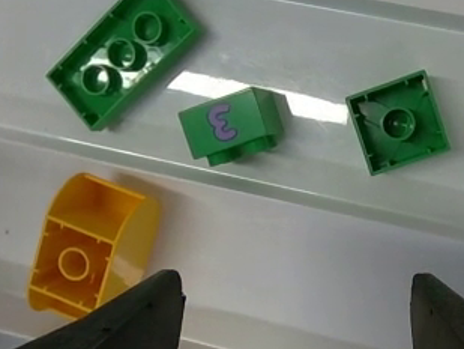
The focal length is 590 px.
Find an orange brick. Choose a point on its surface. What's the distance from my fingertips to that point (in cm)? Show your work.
Where the fingertips would meet: pixel (293, 286), depth ≈ 14.9 cm
Orange brick: pixel (86, 248), depth ≈ 23.1 cm
Ahead = object depth - fingertip depth = 23.1 - 14.9 = 8.2 cm
Right of the fingertips ≈ -8.4 cm
Down from the fingertips ≈ -0.4 cm
Total distance = √(ahead² + right² + down²) = √(8.2² + (-8.4)² + (-0.4)²) = 11.7 cm
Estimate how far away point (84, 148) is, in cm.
26.7
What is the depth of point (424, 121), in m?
0.23
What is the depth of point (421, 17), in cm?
23.5
